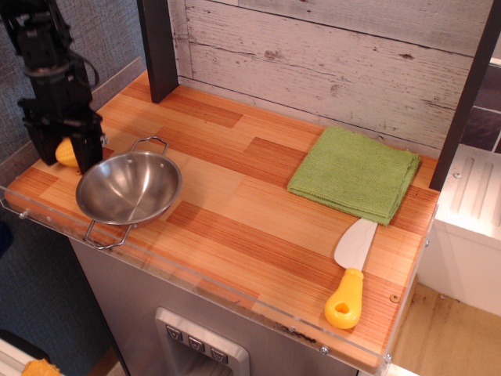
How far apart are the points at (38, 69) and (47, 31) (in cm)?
3.7
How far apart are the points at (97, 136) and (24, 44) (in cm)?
10.0
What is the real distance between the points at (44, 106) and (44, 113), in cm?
0.7
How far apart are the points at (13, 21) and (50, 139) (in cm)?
12.4
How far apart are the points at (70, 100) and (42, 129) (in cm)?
5.3
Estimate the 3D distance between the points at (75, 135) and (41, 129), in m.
0.052
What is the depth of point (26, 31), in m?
0.410
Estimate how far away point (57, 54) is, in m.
0.430
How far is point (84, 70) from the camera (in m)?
0.464
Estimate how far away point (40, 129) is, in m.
0.480
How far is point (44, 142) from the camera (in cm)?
49.1
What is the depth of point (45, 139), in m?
0.491
